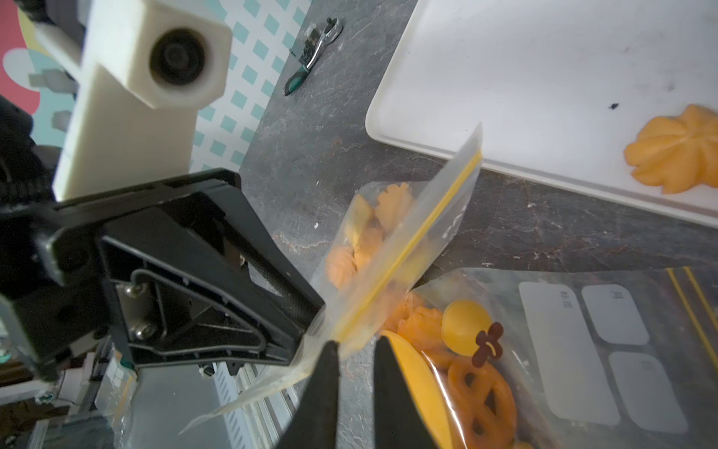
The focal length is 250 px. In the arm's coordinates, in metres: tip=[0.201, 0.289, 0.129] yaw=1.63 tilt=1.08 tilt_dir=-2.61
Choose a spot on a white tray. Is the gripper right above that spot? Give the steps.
White tray: pixel (529, 67)
Spot straight below the gripper: (440, 355)
Offset right in the image ≈ 0.088 m
Offset up in the image ≈ 0.191 m
Image right, in the arm's axes = (cos(yaw), sin(yaw)) = (cos(1.63), sin(1.63)) = (-0.059, 0.998)
Image up, in the arm's axes = (-sin(yaw), cos(yaw)) = (-0.998, -0.059)
Move = offset right × image right + offset up × image up = 0.088 × (-0.059, 0.998) + 0.191 × (-0.998, -0.059) = (-0.196, 0.077) m
Target = tip + move = (0.201, 0.289) + (-0.196, 0.077) = (0.005, 0.366) m
Distance to move = √((-0.196)² + 0.077²) = 0.211 m
Lined up (within 0.02 m)? 0.211 ≥ 0.02, so no
